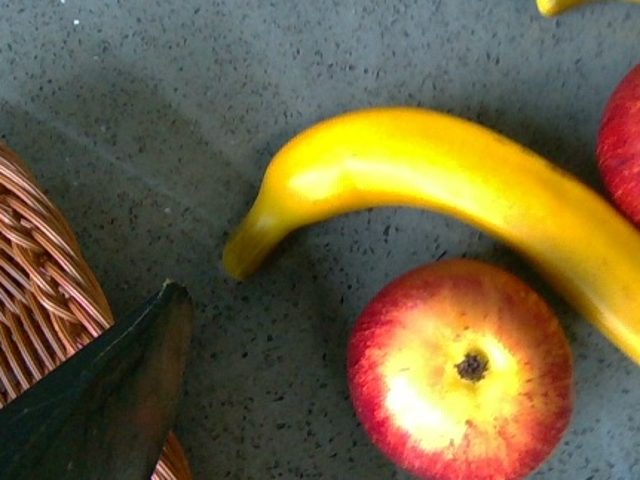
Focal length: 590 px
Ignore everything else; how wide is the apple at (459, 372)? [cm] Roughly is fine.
7
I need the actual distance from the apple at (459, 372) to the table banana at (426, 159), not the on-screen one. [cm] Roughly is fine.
8
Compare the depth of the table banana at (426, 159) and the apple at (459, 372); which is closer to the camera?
apple
